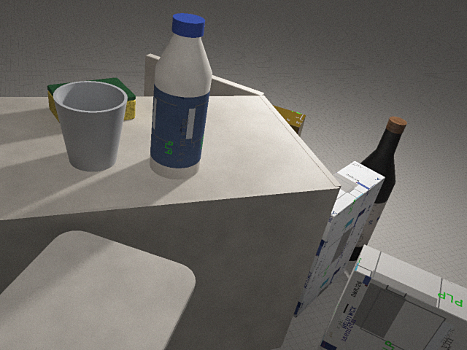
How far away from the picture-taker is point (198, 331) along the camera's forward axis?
1.925ft

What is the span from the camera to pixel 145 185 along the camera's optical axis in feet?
1.50

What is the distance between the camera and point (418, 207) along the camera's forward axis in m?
1.07

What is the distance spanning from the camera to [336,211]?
62.2 centimetres

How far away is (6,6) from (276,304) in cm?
179.8

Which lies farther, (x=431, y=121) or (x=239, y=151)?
(x=431, y=121)

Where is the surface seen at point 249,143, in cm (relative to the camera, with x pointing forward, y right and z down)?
(56.3, 2.1, -4.1)

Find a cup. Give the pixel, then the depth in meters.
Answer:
(90, 127), 0.422 meters

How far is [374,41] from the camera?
2276 millimetres

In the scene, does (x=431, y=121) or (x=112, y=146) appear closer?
(x=112, y=146)

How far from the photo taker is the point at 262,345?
666 millimetres

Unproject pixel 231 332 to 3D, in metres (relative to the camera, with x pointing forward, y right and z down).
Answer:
(0.616, -0.003, 0.222)

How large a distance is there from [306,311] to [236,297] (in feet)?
0.77

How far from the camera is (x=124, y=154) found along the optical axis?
1.628 feet

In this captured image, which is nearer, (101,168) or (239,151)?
(101,168)

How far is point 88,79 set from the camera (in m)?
1.37

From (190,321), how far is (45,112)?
0.32 metres

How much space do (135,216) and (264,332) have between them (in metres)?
0.32
